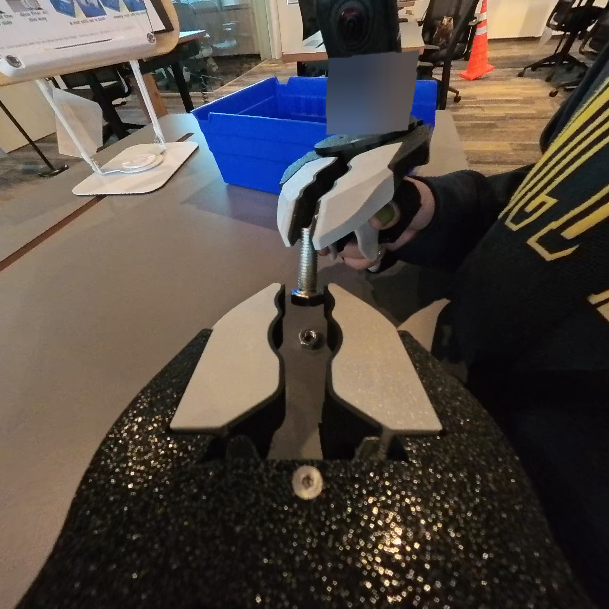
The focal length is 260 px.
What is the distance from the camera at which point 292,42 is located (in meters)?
4.812

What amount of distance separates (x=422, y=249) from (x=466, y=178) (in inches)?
2.79

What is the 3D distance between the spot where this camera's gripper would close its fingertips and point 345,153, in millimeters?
103

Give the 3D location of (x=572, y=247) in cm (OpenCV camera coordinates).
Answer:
(12.0, -2.6, 11.4)

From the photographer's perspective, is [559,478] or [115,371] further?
[115,371]

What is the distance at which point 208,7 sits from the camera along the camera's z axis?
4.394m

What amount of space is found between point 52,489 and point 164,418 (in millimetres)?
190

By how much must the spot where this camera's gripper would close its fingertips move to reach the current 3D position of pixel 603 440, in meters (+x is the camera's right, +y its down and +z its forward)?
(0.111, 0.060, -0.049)

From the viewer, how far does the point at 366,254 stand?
154mm

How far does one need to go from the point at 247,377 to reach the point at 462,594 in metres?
0.060

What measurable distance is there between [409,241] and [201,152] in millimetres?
515

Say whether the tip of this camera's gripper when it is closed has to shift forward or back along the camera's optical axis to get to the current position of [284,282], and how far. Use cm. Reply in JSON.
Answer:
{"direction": "forward", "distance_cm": 13.2}

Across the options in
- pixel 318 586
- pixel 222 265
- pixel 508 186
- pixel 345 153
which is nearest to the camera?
pixel 318 586

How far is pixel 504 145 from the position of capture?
6.824 ft

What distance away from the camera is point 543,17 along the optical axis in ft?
13.669

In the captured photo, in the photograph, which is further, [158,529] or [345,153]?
[345,153]

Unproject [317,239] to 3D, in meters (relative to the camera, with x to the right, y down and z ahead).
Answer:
(0.006, -0.029, 0.113)

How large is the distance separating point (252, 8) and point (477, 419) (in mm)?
6897

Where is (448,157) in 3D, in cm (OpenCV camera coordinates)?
(24.8, -25.2, 43.9)

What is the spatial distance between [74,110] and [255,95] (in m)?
2.562

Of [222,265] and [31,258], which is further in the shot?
[31,258]

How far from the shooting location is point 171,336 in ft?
0.789

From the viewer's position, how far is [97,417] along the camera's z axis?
19.7 cm

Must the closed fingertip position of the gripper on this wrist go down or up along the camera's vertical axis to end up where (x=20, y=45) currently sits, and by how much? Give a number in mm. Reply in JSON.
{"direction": "up", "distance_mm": 323}

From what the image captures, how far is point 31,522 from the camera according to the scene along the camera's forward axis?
0.157m

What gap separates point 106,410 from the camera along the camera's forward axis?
0.199m

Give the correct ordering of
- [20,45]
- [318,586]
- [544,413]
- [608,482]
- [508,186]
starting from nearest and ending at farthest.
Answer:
[318,586] < [608,482] < [544,413] < [508,186] < [20,45]
